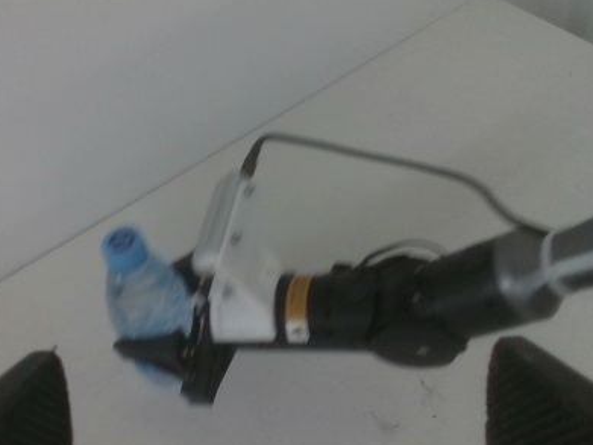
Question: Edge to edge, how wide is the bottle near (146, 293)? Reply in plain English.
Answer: In reality, the bottle near (146, 293) is 2.1in wide.

